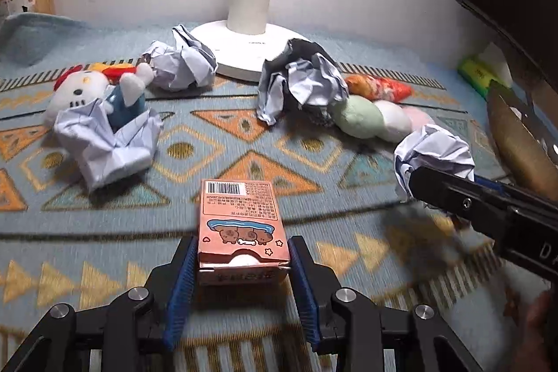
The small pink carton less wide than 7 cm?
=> Yes
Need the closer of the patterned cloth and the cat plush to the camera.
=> The patterned cloth
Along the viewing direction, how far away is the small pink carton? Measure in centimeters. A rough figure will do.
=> Around 12 cm
